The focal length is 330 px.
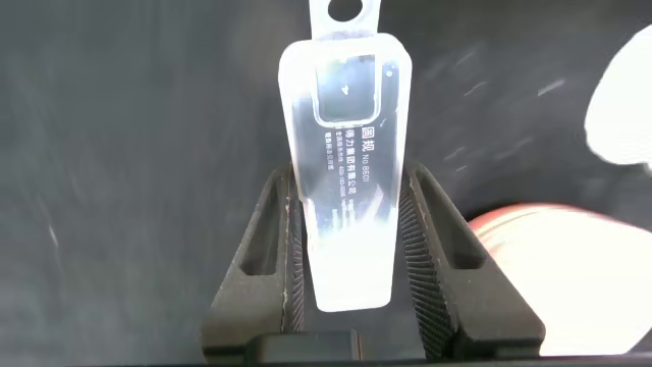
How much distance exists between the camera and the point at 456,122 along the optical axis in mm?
206

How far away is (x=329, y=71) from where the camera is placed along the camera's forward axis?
0.288 feet

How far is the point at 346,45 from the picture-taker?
0.281 ft

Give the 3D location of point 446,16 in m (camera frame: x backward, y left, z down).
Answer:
(-0.179, -0.070, -0.091)

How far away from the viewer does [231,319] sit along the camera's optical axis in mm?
69

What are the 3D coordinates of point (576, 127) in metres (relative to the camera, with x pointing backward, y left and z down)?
(-0.220, -0.173, -0.037)

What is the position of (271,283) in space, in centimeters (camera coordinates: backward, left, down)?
(-7.7, 1.1, 2.4)

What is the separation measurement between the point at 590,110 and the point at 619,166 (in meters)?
0.06

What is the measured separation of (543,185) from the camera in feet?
0.77

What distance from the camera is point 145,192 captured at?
0.20 m

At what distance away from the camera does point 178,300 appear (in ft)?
0.77

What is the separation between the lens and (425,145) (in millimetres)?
210

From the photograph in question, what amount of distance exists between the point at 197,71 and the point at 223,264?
12.8 cm

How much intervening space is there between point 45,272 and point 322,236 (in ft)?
0.67

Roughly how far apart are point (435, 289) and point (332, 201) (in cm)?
4.6

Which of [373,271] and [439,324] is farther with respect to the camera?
[373,271]

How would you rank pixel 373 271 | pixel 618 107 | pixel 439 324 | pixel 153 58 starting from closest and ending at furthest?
pixel 439 324 → pixel 373 271 → pixel 153 58 → pixel 618 107

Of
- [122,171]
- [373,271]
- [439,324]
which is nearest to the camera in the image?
[439,324]

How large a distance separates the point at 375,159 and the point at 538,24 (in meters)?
0.16

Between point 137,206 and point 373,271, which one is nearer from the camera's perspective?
point 373,271

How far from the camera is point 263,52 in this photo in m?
0.17

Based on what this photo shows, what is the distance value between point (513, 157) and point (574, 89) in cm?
5.5

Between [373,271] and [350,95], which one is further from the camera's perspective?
[373,271]
